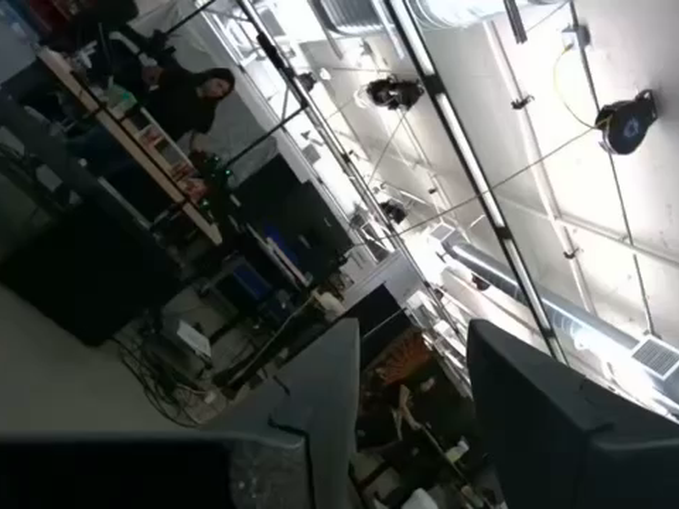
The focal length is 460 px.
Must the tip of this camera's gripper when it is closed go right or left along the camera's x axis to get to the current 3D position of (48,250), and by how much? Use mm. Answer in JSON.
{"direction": "left", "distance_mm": 1396}

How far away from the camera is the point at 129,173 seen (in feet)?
8.696

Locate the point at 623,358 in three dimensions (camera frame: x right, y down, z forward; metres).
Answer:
(2.434, 0.893, 3.727)

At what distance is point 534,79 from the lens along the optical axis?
2.932 metres

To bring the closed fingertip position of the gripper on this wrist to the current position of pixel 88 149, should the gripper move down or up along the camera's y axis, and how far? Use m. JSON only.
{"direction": "up", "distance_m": 0.587}

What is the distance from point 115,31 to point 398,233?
11.350 feet

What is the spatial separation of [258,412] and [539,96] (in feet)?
11.179

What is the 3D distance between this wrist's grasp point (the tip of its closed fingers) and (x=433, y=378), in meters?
4.736

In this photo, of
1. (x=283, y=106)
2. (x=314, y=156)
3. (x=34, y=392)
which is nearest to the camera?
(x=34, y=392)

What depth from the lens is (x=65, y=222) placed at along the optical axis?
2272 millimetres

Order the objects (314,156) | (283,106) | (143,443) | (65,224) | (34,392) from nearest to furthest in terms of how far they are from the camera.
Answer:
(143,443) < (34,392) < (65,224) < (283,106) < (314,156)

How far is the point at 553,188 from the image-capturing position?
11.642ft

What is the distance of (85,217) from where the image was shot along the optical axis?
2288mm

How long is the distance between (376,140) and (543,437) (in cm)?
537.2

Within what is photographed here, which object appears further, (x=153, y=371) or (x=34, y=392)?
(x=153, y=371)

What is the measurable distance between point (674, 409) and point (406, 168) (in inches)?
134.49

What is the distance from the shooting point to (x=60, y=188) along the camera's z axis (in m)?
2.632

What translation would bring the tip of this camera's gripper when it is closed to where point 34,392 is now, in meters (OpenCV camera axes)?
(-1.182, 0.509, 1.718)

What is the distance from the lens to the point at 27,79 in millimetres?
2341

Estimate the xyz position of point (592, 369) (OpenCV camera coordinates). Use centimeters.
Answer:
(249.1, 113.7, 431.1)

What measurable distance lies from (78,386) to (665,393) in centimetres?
403.3

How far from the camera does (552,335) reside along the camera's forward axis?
4.217 m

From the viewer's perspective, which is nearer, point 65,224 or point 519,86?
point 65,224

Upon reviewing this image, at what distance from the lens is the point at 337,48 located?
461.0 cm

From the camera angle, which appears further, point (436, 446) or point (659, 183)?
point (436, 446)

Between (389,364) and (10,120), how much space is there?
12.233 feet

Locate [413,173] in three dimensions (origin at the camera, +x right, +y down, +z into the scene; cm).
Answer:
(84.5, -91.5, 512.7)
